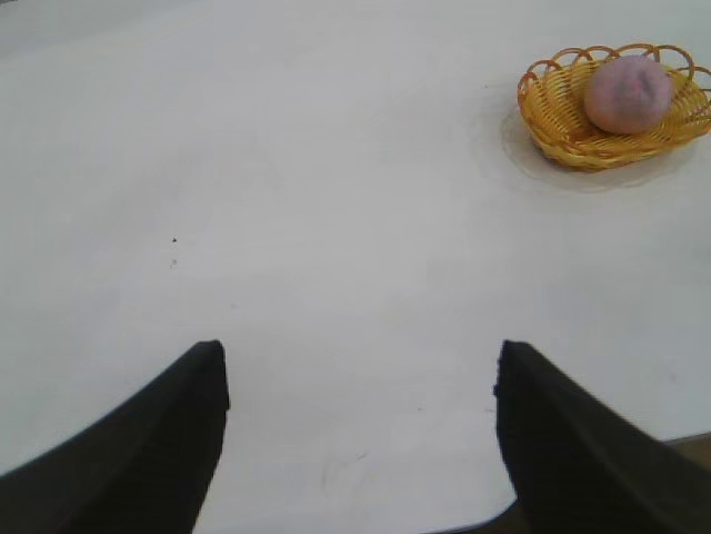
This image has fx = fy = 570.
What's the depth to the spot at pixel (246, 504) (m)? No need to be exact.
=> 0.32 meters
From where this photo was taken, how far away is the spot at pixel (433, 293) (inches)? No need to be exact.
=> 16 inches
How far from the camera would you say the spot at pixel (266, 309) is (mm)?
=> 389 millimeters
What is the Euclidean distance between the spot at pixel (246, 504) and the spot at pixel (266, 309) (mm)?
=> 122 millimeters
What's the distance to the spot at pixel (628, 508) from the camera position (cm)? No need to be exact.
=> 7 centimeters
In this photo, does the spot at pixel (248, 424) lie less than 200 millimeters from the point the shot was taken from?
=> no
